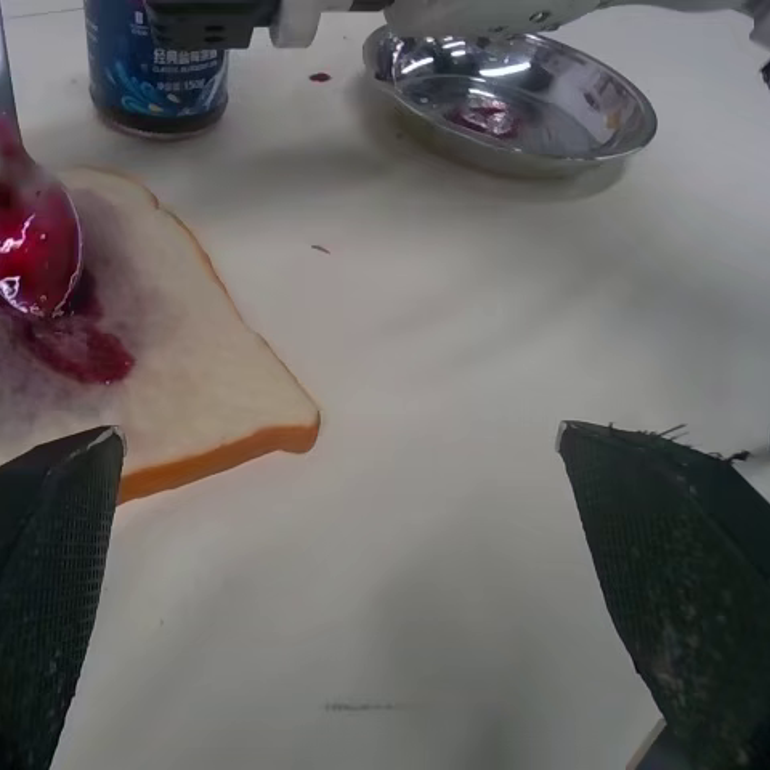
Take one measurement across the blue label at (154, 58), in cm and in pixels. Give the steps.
Physical span ≈ 5.3 cm
Edge pixels: (90, 58), (225, 58)
Span in the image = 225 − 90 = 135 px
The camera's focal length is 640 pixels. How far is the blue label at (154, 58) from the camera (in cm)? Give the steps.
Depth = focal length × physical span ÷ span in the image = 640 × 5.3 ÷ 135 = 25.1 cm
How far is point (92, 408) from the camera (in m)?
0.161
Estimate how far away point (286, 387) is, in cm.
17.7
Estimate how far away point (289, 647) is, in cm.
14.1
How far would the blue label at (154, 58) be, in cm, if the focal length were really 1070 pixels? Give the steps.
Depth = focal length × physical span ÷ span in the image = 1070 × 5.3 ÷ 135 = 42.0 cm
